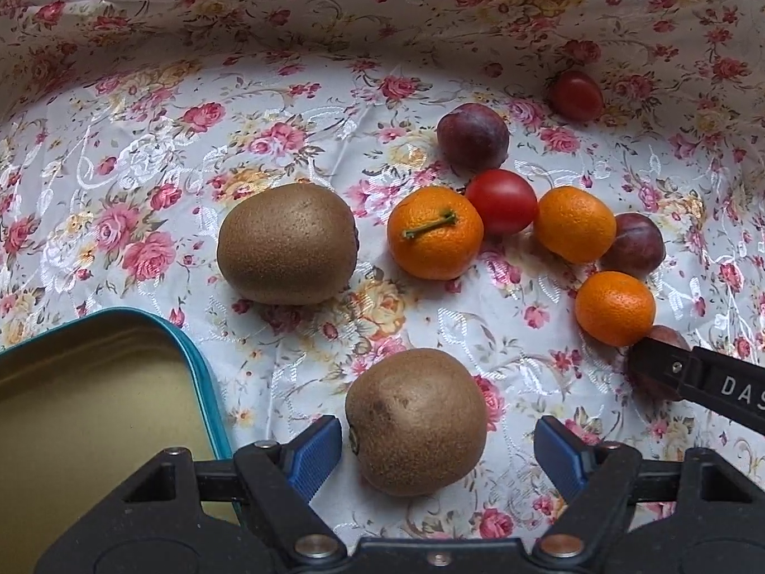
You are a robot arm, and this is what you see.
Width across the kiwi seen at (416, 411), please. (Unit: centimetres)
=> 4.8 cm
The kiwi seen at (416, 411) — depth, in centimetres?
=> It's roughly 12.7 cm from the lens.
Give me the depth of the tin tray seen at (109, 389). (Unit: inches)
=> I'd estimate 5.7 in.
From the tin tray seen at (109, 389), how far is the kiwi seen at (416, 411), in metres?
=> About 0.145 m, straight-line.
